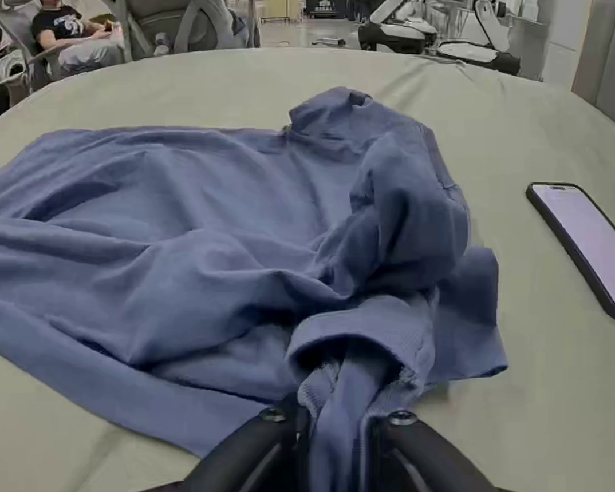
(1) Tell me the distance from the viewpoint to the surface at x=399, y=190.
Solution: 134 mm
(2) what is distance of the surface at x=608, y=281 to the camera
Solution: 174 mm
(3) What's the depth to the surface at x=536, y=265?
Solution: 201 mm
(4) Is the gap between the camera and the surface at x=479, y=442 smaller than 63 mm?
Solution: no
(5) From where this photo was taken, how far away is the surface at x=100, y=441?
Solution: 125 mm
(6) At what distance from the camera does the surface at x=77, y=385 appear?
Solution: 134 mm
(7) What is the depth value of the surface at x=422, y=396?
Solution: 137 mm
(8) I want to know how far the surface at x=608, y=281 is from the surface at x=422, y=396.
Solution: 182 mm
